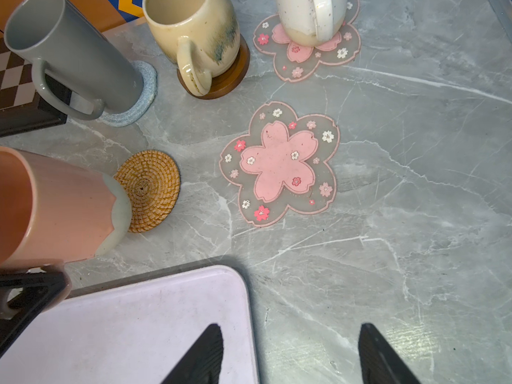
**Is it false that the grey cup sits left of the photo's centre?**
no

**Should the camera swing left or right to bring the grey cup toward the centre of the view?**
left

